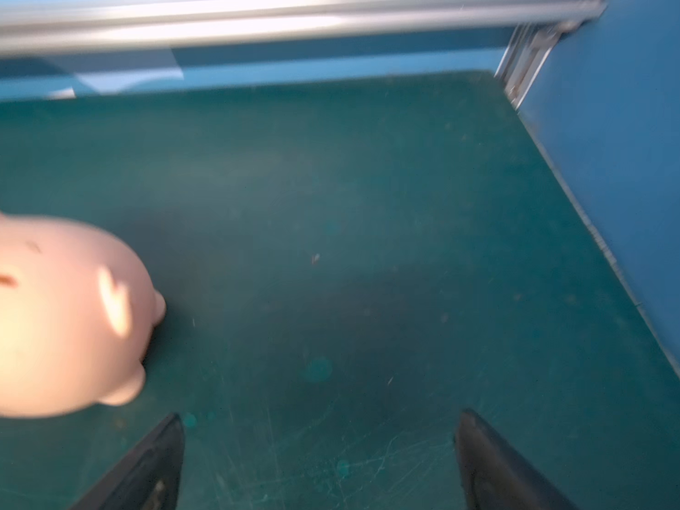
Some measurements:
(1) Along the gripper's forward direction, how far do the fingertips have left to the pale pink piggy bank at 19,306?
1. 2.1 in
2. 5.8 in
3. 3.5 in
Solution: 1. 2.1 in
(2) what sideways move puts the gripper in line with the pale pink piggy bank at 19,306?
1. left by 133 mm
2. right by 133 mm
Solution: 1. left by 133 mm
